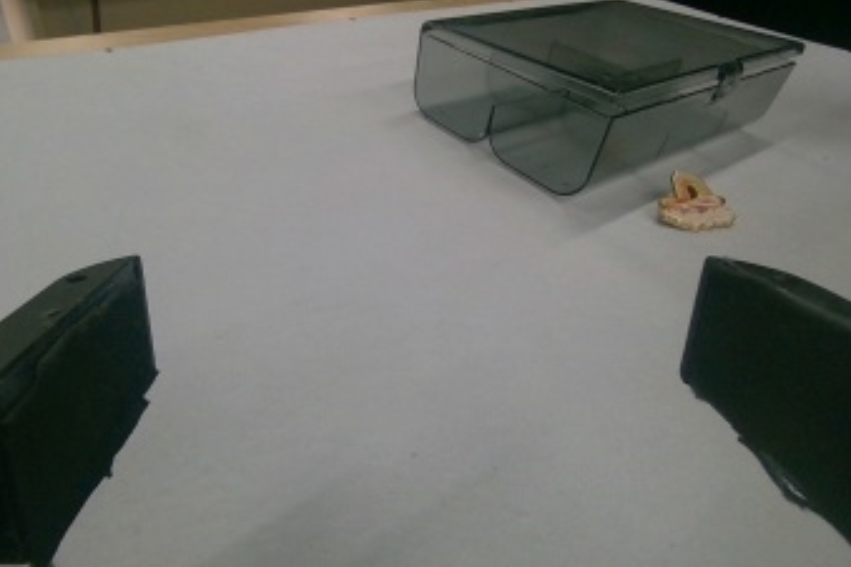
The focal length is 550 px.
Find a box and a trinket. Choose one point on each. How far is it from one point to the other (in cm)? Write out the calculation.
Box: at (598, 84), depth ≈ 22.6 cm
Trinket: at (696, 201), depth ≈ 25.2 cm
Gap in the image plane ≈ 7.4 cm
Depth gap = 25.2 − 22.6 = 2.6 cm
Distance = √(gap in the image plane² + depth gap²) = √(7.4² + 2.6²) = 7.8 cm
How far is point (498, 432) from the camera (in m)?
0.153
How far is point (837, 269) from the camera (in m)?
0.229
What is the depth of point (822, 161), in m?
0.319
